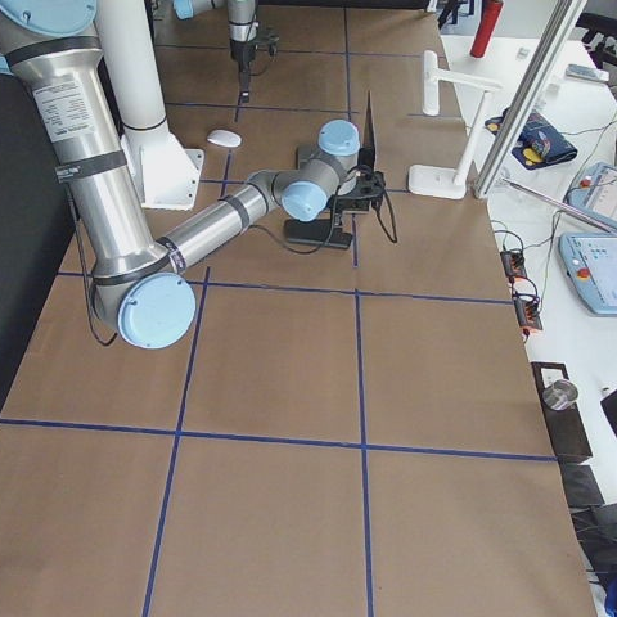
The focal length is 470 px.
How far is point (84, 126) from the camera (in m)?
0.600
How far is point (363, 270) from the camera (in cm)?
128.4
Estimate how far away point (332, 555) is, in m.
0.892
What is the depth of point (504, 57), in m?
2.127
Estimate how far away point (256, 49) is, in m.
1.319
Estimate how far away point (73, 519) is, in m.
0.927
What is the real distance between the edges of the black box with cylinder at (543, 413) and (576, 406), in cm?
9.4
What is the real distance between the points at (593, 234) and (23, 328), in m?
1.706
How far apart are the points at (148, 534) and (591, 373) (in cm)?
113.9
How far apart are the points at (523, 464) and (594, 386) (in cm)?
38.4
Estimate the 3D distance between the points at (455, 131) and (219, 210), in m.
1.109
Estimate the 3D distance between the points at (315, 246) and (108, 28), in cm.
71.8
